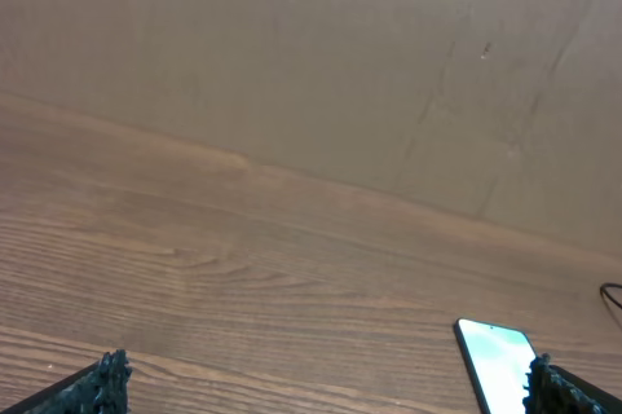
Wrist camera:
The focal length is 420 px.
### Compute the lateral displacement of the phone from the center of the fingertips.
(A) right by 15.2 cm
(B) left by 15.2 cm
A

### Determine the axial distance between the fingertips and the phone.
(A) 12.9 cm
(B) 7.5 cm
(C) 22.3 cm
C

